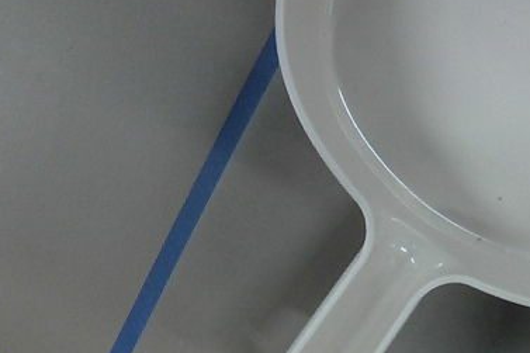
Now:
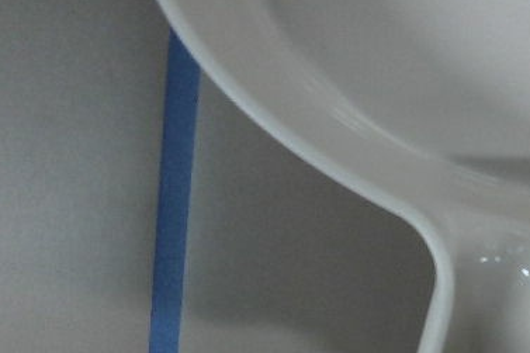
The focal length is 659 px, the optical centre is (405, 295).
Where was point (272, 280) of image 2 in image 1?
[267, 213]
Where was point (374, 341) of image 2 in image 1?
[316, 275]
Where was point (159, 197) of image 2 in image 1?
[219, 134]
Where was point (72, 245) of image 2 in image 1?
[151, 140]
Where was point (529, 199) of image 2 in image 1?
[440, 225]
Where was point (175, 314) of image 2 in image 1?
[198, 209]
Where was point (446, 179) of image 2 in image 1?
[396, 194]
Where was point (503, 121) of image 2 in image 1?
[444, 175]
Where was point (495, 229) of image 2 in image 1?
[408, 232]
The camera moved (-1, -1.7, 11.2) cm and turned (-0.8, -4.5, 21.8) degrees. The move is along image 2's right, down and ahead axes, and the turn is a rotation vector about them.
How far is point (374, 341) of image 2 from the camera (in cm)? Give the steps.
In image 1: (316, 275)
Lens distortion: small
With the camera's turn undone = (316, 275) rotated by (0.8, 4.5, -21.8) degrees = (364, 291)
Parallax in y = 291 - 341 = -50 px
Pixels from centre = 291 - 295 = -4 px
Depth = (focal length × move down - pixels from centre × move ahead) / parallax = (659 × (-1.7) - (-4) × 11.2) / (-50) = (-1120.3 - (-44.8)) / (-50) = -1075.5 / (-50) = 21.5 cm
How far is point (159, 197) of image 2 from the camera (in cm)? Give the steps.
In image 1: (219, 134)
Lens distortion: small
With the camera's turn undone = (219, 134) rotated by (0.8, 4.5, -21.8) degrees = (225, 198)
Parallax in x = 225 - 159 = 66 px
Pixels from centre = 225 - 405 = -180 px
Depth = (focal length × move right - pixels from centre × move ahead) / parallax = (659 × (-1) - (-180) × 11.2) / 66 = (-659 - (-2016)) / 66 = 1357 / 66 = 20.6 cm
